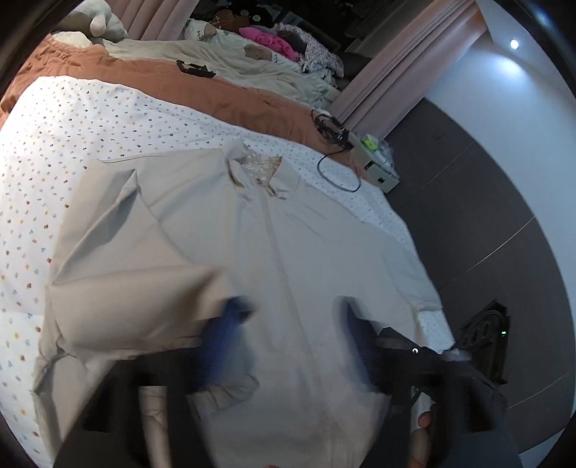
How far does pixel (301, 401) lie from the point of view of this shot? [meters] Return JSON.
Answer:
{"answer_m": 0.22}
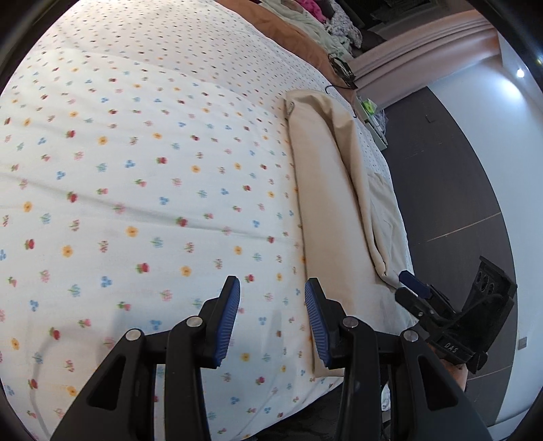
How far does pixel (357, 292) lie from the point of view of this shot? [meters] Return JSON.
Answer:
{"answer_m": 0.19}
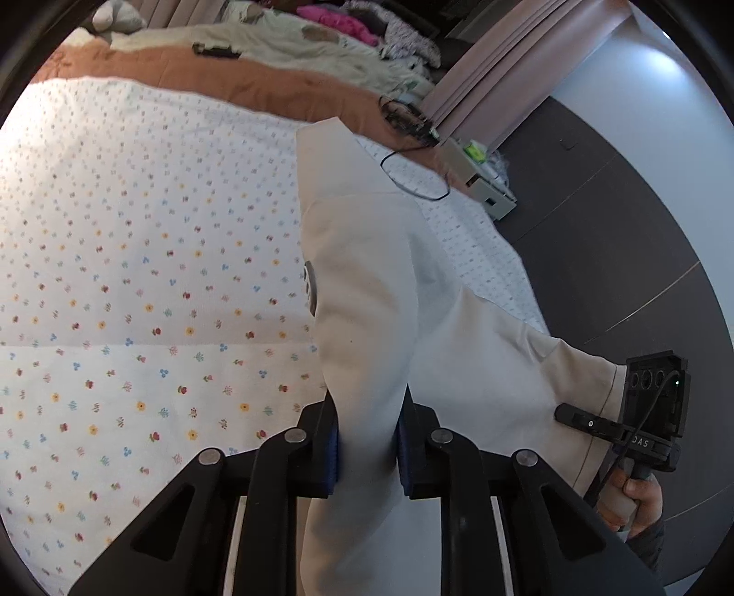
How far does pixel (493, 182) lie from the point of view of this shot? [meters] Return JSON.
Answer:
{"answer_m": 1.24}
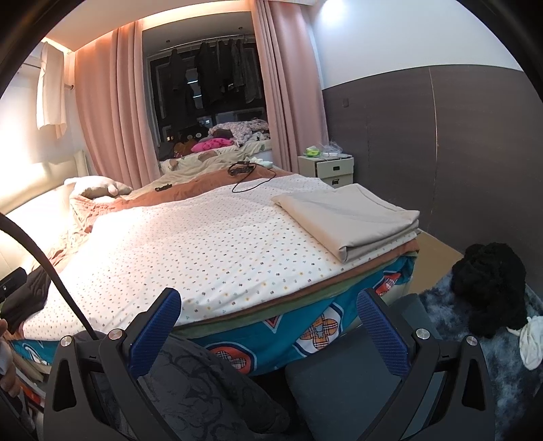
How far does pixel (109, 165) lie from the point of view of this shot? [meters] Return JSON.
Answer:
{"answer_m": 1.45}
